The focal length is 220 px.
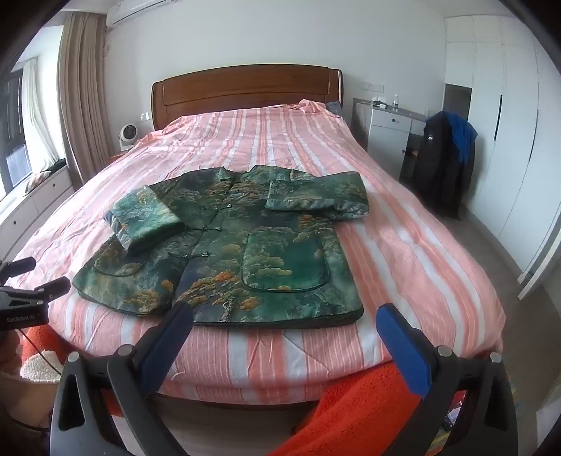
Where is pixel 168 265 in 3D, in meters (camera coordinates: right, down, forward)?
(-0.213, 0.044, 0.360)

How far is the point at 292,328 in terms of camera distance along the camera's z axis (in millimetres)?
311

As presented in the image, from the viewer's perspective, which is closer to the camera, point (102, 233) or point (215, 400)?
point (215, 400)

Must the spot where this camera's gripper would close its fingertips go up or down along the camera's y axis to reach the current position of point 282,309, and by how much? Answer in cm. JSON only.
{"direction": "down", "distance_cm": 6.0}

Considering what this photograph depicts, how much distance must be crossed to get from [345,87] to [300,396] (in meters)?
2.39

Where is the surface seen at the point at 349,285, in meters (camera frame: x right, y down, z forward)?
(0.107, 0.070, 0.331)

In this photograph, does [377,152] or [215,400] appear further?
[377,152]

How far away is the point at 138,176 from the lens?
0.80 metres

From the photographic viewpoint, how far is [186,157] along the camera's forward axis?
3.222 feet

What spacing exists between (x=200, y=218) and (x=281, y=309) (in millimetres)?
330

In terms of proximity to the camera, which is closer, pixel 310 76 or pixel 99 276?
pixel 99 276

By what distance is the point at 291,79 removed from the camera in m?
1.57

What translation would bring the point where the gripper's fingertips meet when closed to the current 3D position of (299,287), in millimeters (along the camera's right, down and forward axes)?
(25, 35, 199)

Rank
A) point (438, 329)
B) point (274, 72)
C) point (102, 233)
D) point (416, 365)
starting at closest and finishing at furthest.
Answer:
point (416, 365) → point (438, 329) → point (102, 233) → point (274, 72)

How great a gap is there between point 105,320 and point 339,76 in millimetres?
2325

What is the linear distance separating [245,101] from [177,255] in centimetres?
182.2

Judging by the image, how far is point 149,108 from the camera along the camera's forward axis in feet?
5.44

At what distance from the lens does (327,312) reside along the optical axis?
0.29m

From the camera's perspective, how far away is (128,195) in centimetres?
53.9

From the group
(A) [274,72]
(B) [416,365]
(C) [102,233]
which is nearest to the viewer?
(B) [416,365]

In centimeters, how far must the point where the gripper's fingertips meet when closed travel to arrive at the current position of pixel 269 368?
21.2

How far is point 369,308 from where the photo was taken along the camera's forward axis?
33.4 cm

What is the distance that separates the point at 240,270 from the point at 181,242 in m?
0.16

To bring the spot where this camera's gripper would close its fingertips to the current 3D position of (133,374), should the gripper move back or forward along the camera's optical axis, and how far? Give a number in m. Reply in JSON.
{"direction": "back", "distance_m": 0.077}

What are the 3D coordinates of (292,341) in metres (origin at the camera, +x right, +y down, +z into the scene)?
(0.015, 0.150, 0.301)

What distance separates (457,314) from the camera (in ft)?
0.98

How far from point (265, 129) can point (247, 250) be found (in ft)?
4.37
